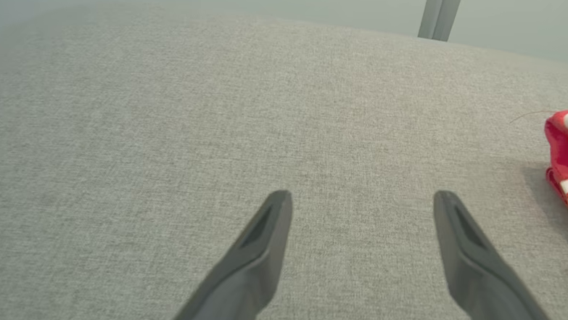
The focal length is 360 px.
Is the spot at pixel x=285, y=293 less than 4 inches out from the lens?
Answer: no
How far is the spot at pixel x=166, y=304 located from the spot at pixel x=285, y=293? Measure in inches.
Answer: 2.0 inches
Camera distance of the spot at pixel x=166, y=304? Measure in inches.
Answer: 6.4 inches
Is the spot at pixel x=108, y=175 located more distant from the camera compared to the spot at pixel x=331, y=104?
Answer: no
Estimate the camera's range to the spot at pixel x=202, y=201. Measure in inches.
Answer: 7.9 inches
